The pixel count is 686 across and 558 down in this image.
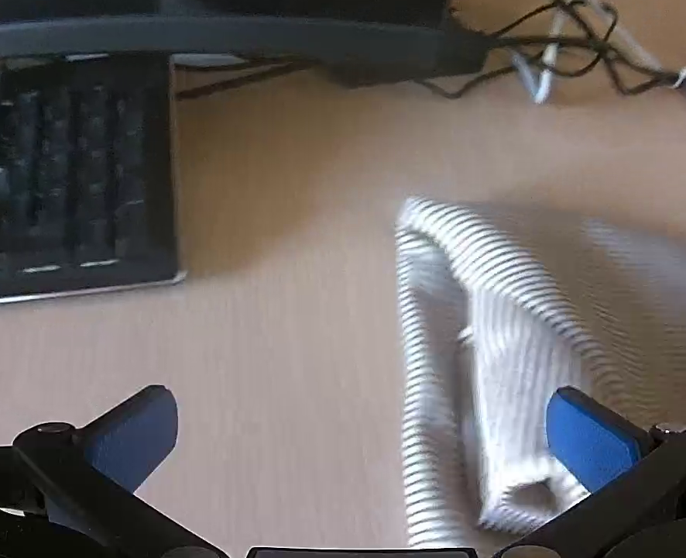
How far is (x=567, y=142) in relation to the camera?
361mm

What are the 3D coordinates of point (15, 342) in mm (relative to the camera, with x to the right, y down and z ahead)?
(-146, 30, 229)

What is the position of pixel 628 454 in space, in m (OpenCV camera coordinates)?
(0.054, 0.034, 0.098)

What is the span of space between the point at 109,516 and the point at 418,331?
0.196 metres

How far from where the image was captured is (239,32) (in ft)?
0.730

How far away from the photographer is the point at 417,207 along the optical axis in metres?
0.272

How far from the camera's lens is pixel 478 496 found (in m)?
0.206

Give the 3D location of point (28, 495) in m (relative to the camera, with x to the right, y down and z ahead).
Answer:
(-0.055, 0.038, 0.085)

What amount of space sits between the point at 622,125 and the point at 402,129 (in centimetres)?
17.5

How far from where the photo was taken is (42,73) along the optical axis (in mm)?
256

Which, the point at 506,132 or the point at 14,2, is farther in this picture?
the point at 506,132

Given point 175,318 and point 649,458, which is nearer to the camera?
point 649,458

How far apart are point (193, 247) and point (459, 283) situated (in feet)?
0.420

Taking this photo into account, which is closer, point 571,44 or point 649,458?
point 649,458

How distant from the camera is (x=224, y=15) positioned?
0.218m

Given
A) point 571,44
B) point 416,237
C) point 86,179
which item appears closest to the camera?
point 86,179

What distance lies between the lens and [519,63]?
1.341ft

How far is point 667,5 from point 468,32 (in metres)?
0.205

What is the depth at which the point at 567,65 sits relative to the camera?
390 mm

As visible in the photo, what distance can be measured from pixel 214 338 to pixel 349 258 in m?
0.077

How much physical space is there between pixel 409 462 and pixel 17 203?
204mm

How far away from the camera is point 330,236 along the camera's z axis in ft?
0.945

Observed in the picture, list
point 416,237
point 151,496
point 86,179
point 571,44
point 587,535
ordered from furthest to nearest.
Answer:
point 571,44 → point 416,237 → point 86,179 → point 151,496 → point 587,535
